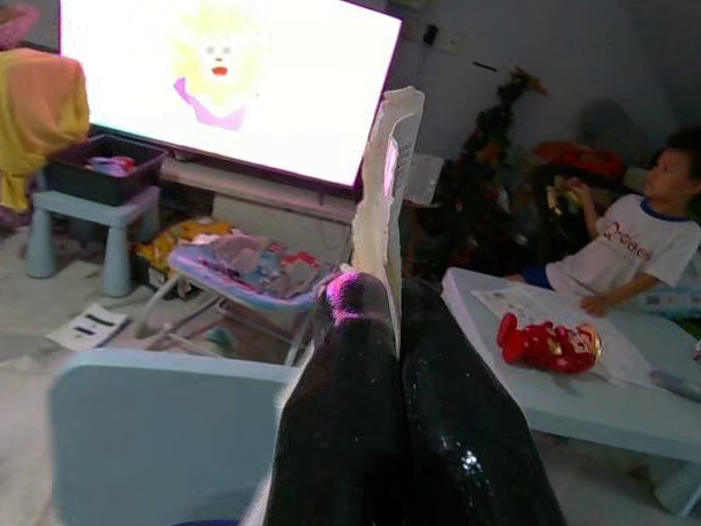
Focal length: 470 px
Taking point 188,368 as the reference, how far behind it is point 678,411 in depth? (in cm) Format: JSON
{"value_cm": 50.6}
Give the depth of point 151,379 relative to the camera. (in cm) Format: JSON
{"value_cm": 40.4}
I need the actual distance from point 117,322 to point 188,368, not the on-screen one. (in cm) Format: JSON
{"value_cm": 105.5}
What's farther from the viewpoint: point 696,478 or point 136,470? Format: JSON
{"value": "point 696,478"}
